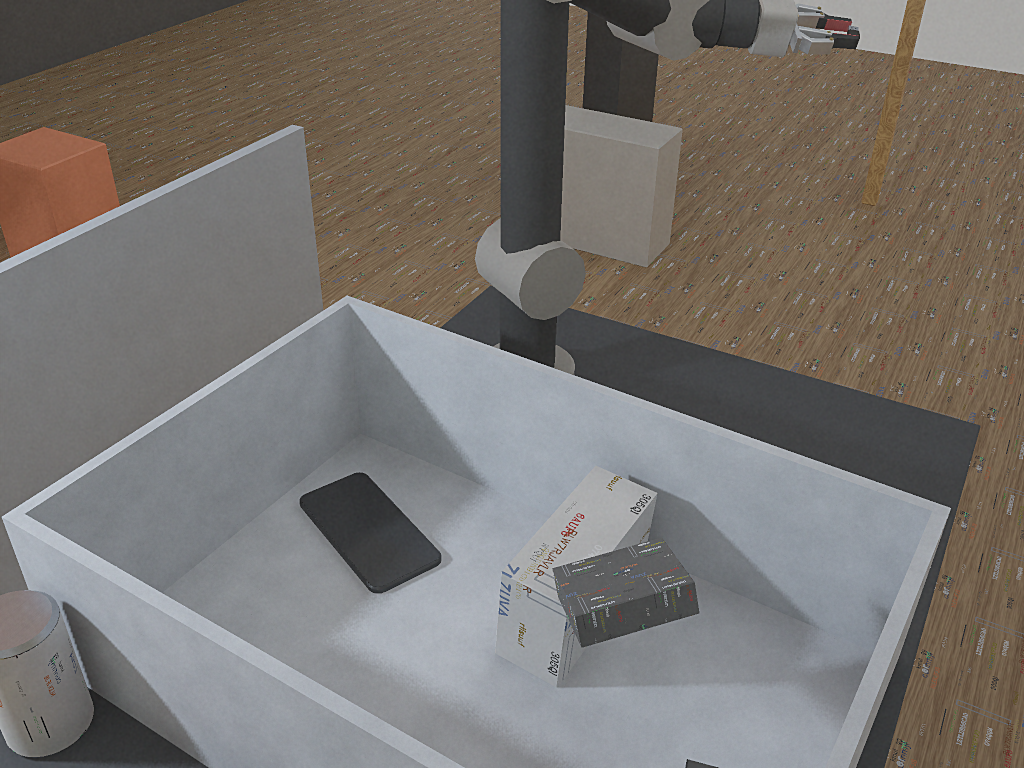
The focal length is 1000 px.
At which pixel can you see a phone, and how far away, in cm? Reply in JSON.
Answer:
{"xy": [370, 532], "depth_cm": 96.8}

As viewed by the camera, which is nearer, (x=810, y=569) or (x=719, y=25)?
(x=810, y=569)

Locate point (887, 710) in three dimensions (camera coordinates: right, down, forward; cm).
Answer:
(30.8, 26.8, 81.9)

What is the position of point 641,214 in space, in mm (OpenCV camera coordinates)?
(355, -464, 2735)

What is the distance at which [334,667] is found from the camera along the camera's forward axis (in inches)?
33.24

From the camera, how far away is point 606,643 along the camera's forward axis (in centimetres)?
86.9

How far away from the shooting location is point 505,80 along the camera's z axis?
967 mm

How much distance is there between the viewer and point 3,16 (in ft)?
12.984

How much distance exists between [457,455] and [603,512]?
0.229m

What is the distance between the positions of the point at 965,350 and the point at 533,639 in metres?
2.023

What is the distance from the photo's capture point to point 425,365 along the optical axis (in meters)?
0.998

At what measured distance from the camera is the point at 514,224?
41.12 inches

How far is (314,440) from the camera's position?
1.040 metres

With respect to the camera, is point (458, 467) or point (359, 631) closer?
point (359, 631)

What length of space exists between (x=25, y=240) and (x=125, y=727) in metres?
2.285

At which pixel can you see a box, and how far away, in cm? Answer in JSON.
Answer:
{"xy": [625, 591], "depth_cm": 71.8}

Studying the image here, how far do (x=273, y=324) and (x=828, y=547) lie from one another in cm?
94.5

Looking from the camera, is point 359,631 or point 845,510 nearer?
point 845,510

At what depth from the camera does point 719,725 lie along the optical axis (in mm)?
802
